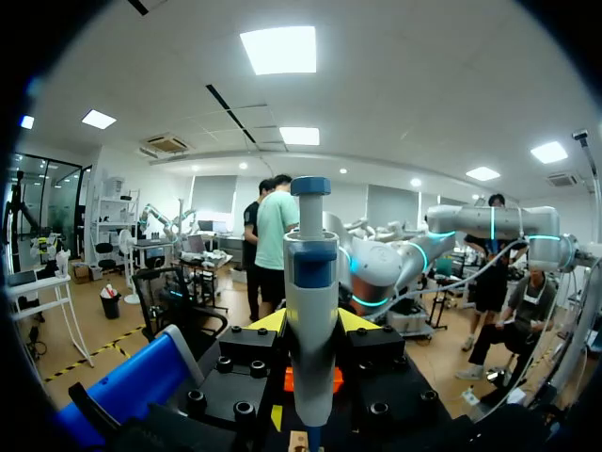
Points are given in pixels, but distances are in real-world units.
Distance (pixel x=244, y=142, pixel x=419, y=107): 3.0 meters
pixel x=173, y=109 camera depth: 1.8 meters
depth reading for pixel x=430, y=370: 1.3 meters
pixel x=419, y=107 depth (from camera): 1.7 meters
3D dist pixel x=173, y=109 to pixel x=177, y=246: 1.9 meters
